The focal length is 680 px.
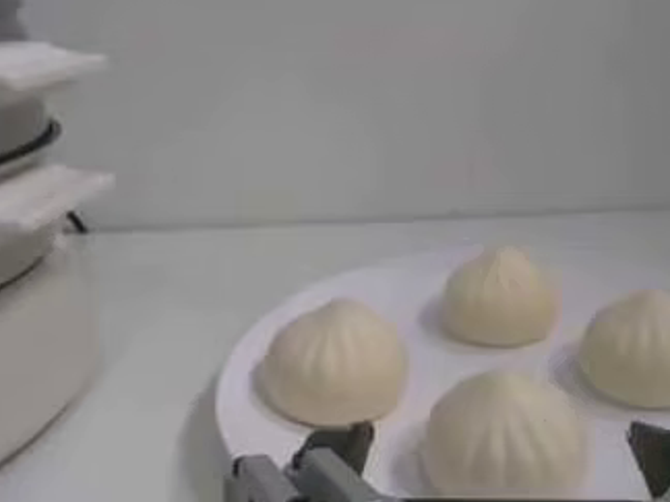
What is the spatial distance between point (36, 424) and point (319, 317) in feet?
0.53

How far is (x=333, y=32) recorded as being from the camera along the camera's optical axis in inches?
25.96

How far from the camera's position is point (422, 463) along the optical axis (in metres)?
0.33

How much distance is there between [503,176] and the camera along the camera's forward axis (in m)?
0.70

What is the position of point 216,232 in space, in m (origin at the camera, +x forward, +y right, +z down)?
(0.728, -0.115, -0.018)

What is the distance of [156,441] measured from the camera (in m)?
0.39

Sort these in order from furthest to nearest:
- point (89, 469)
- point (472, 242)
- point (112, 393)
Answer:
1. point (472, 242)
2. point (112, 393)
3. point (89, 469)

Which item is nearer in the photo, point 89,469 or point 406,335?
point 89,469

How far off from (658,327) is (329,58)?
433 millimetres

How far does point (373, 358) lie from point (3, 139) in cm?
21.2

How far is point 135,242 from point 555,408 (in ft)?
1.69

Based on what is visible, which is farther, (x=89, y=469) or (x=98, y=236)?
(x=98, y=236)

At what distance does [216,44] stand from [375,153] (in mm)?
178

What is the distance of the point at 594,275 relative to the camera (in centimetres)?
48.8

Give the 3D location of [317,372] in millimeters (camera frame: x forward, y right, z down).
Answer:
(366, -8, 65)

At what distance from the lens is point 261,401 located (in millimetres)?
374

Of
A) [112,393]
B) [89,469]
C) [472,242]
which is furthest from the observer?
[472,242]

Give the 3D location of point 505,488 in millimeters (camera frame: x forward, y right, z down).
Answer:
(285, 74, 104)

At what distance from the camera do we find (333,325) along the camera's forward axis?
0.37 metres

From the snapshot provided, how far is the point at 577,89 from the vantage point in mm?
662

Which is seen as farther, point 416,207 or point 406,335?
point 416,207

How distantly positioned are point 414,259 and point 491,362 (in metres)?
0.12

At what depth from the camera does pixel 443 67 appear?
0.66m
